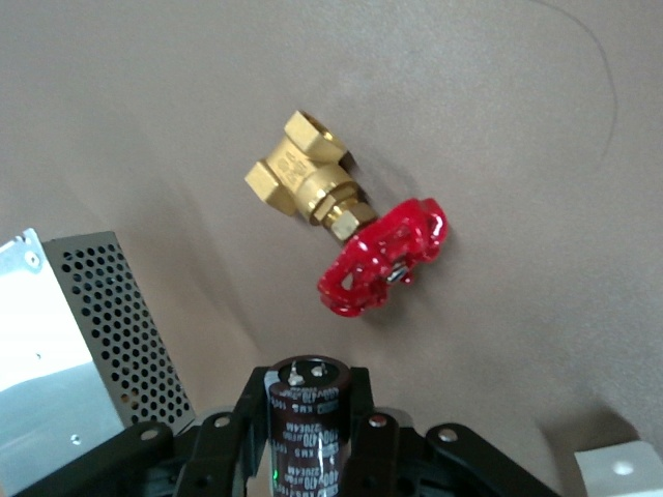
Please give distance of the spot at pixel column 118, row 159 from the spot at pixel column 582, row 443.
Options: 24 centimetres | 40 centimetres | 115 centimetres | 68 centimetres

24 centimetres

how far away is the red handle at column 385, row 247 from the camera in this shot
Options: 12 centimetres | 26 centimetres

12 centimetres

Which is nearest the camera out of the dark brown capacitor at column 309, row 425 and the spot at pixel column 118, row 159?
Options: the dark brown capacitor at column 309, row 425 | the spot at pixel column 118, row 159

the dark brown capacitor at column 309, row 425

Depth reading at the spot at pixel column 236, row 339?
Options: 19 centimetres | 37 centimetres

19 centimetres

what depth is the spot at pixel column 596, row 351 at
Options: 4 centimetres | 8 centimetres | 2 centimetres | 15 centimetres

15 centimetres

How much depth separates the spot at pixel column 538, row 111 from the spot at pixel column 265, row 38?
Options: 9 centimetres | 2 centimetres | 5 centimetres | 1 centimetre

2 centimetres

depth of the spot at pixel column 582, row 443 relative to the spot at pixel column 625, row 121, how much more
Options: 1 centimetre | 2 centimetres

2 centimetres

